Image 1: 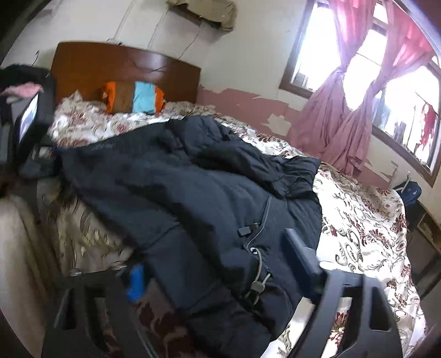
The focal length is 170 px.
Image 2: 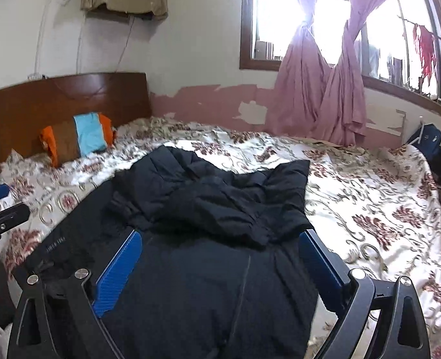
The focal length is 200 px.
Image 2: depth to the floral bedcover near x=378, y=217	468 millimetres.
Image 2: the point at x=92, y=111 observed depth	1125 millimetres.
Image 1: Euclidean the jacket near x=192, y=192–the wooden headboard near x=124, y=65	1322 millimetres.
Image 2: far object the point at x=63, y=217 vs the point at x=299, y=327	The point at x=63, y=217.
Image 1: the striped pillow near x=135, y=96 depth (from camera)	942 millimetres.
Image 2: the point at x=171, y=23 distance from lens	1303 millimetres.
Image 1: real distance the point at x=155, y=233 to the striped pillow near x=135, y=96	1152 millimetres.
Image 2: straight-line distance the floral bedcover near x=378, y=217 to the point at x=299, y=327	499 millimetres.
